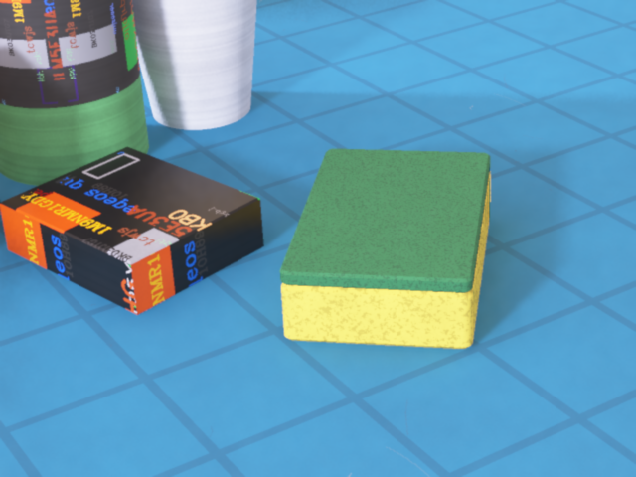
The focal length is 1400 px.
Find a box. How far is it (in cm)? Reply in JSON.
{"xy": [133, 228], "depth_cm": 56.8}
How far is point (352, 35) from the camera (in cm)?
82.3
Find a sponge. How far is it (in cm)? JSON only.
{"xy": [390, 249], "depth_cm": 52.8}
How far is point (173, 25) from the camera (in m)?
0.679
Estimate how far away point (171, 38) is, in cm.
68.4
